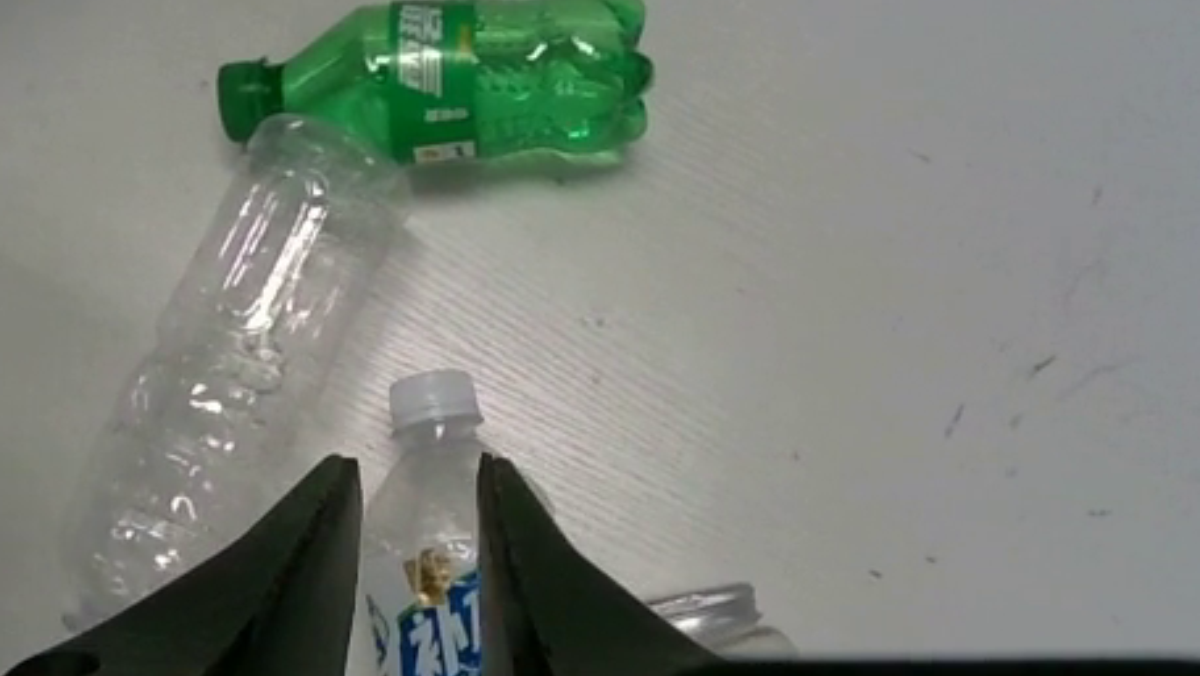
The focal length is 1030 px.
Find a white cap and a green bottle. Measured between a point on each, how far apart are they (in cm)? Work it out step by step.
White cap: at (440, 393), depth ~ 35.0 cm
Green bottle: at (464, 77), depth ~ 36.6 cm
Offset in the image plane ~ 11.2 cm
Depth offset = 36.6 - 35.0 = 1.6 cm
Distance = sqrt(offset in the image plane**2 + depth offset**2) = sqrt(11.2**2 + 1.6**2) = 11.3 cm
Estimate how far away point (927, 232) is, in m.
0.418
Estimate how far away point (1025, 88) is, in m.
0.434
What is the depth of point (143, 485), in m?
0.383
